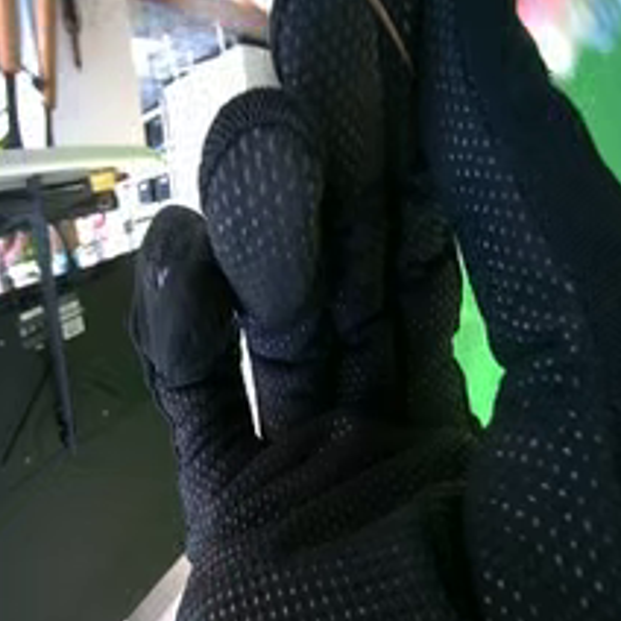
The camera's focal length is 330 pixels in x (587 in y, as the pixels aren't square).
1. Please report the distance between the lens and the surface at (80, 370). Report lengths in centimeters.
The camera is 57.5 cm from the surface at (80, 370).
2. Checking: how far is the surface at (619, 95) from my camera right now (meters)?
About 0.670 m.
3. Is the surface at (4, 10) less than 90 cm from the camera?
yep
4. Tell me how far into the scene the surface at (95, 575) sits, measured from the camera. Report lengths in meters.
Roughly 0.591 m.
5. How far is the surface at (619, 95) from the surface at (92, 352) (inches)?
They're about 42.3 in apart.
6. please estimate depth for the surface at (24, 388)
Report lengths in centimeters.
51.5 cm.
